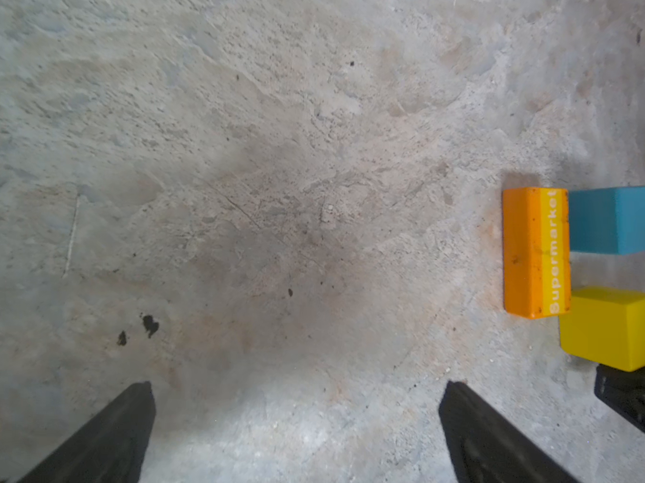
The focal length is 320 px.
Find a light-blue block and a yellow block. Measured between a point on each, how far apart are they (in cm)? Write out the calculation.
Light-blue block: pixel (610, 214), depth ≈ 15.1 cm
Yellow block: pixel (613, 333), depth ≈ 15.5 cm
Offset in the image plane ≈ 5.4 cm
Depth offset = 15.5 − 15.1 = 0.4 cm
Distance = √(offset in the image plane² + depth offset²) = √(5.4² + 0.4²) = 5.4 cm
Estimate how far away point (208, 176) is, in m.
0.114
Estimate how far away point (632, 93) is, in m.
0.205
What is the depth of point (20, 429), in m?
0.094
